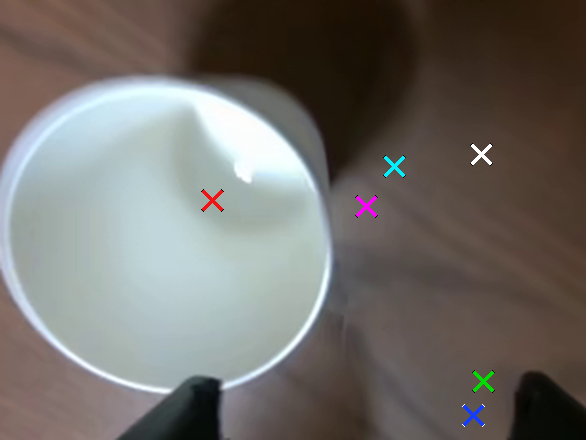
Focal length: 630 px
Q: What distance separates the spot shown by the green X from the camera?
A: About 23.8 cm.
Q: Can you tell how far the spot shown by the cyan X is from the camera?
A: About 21.6 cm.
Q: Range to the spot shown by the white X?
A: About 21.0 cm.
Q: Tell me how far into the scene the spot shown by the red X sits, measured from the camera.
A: About 23.0 cm.
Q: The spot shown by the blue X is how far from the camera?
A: About 24.3 cm.
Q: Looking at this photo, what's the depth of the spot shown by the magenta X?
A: About 22.3 cm.
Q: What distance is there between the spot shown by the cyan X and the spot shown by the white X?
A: About 3.0 cm.
